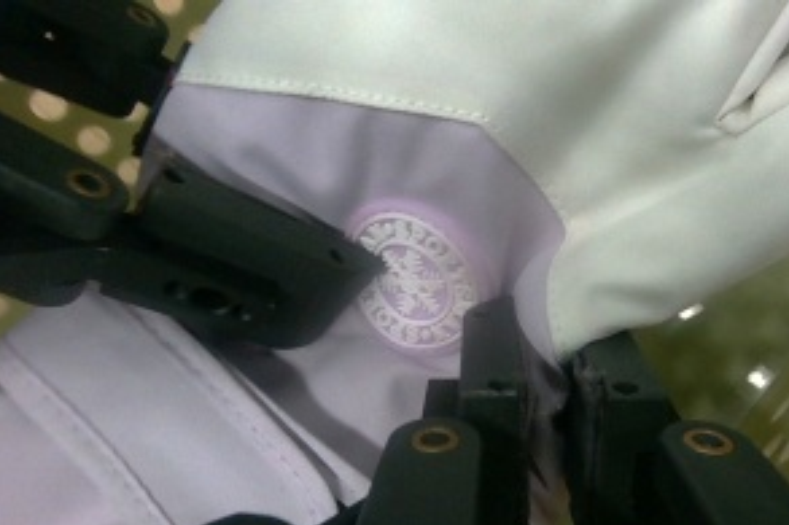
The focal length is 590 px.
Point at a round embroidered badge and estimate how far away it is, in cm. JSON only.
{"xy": [418, 300], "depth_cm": 9.4}
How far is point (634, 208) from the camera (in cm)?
8.4
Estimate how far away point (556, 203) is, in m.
0.09
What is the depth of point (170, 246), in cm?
8.9
